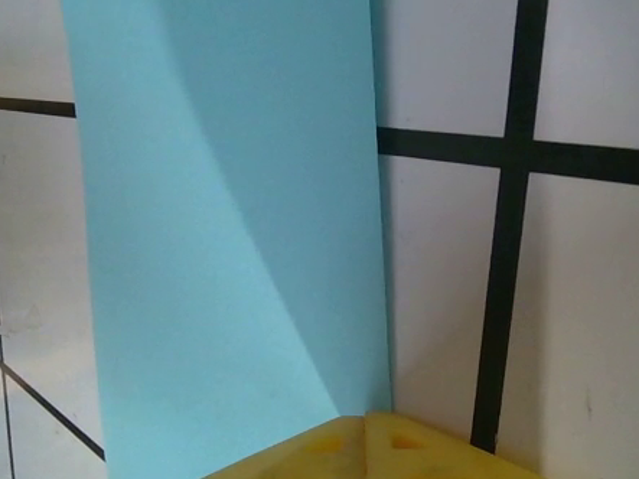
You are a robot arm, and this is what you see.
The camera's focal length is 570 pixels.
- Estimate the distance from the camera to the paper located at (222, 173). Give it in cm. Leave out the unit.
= 11.1
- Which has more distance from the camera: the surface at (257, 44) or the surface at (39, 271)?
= surface at (39, 271)
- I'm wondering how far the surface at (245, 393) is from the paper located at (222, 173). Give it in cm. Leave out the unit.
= 4.4
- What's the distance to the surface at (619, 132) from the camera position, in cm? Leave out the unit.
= 6.2
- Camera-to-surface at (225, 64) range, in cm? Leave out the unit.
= 10.6
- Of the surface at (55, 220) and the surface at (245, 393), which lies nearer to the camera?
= surface at (245, 393)
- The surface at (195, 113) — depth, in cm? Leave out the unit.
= 11.4
